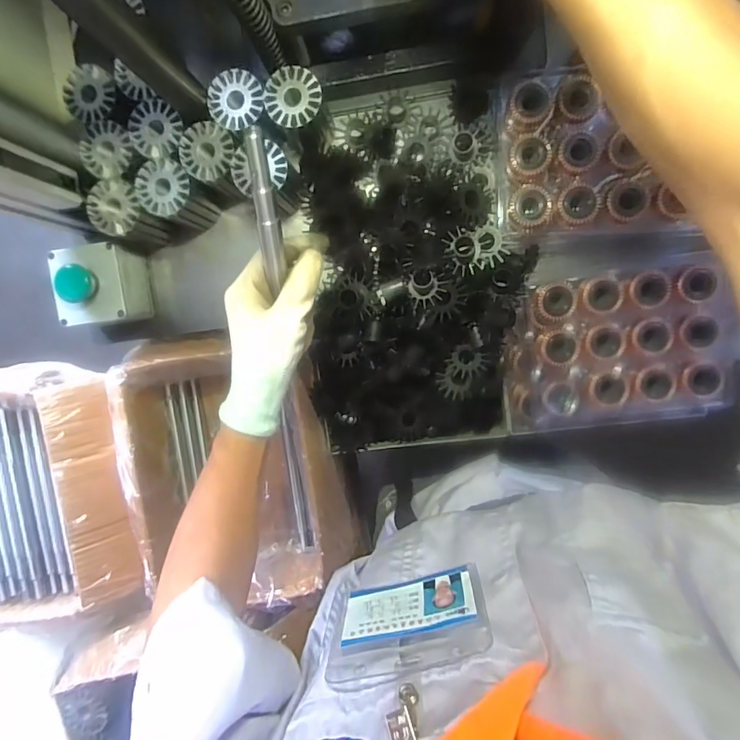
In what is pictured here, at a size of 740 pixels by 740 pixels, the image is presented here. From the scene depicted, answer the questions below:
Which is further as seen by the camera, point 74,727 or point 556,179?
point 74,727

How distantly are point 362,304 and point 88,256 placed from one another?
0.283 m

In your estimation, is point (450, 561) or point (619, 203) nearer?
point (450, 561)

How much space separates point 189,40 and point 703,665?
0.677 metres

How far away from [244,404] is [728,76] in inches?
13.70

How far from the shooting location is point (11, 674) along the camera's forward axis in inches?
31.04

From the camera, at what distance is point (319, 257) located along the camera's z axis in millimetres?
376

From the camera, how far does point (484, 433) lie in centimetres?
59.0

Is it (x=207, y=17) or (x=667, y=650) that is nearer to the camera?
(x=667, y=650)

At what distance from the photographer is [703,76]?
22.6 centimetres

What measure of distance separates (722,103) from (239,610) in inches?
17.93

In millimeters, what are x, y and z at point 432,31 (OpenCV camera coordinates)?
(61, -327, 477)

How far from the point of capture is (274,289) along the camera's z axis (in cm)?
38.3

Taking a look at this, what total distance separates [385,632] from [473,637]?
0.189 feet

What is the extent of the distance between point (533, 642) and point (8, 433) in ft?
2.093

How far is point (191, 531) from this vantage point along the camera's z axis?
15.34 inches

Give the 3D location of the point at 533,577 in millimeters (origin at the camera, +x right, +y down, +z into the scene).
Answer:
(103, 131, 313)

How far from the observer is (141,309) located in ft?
1.799

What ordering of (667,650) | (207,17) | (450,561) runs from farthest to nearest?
(207,17) > (450,561) > (667,650)

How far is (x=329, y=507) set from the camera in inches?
22.57

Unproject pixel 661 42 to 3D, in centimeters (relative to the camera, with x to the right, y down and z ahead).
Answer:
(13.8, -15.5, 23.3)

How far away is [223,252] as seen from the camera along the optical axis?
0.562m

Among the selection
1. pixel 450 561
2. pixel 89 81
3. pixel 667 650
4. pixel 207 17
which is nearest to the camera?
pixel 667 650
